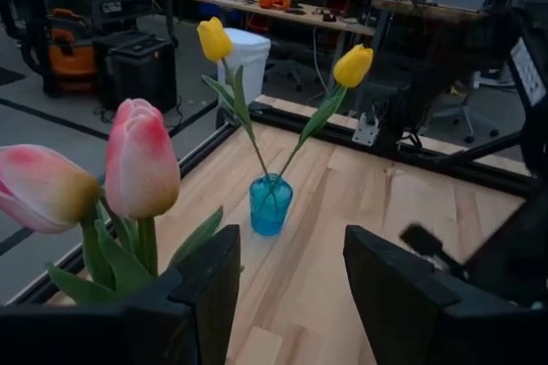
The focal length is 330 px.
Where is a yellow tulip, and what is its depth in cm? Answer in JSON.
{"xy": [349, 71], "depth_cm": 35.3}
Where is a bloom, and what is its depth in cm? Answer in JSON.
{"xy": [38, 187], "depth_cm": 14.2}
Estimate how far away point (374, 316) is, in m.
0.083
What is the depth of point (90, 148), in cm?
215.8
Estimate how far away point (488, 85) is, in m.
2.727
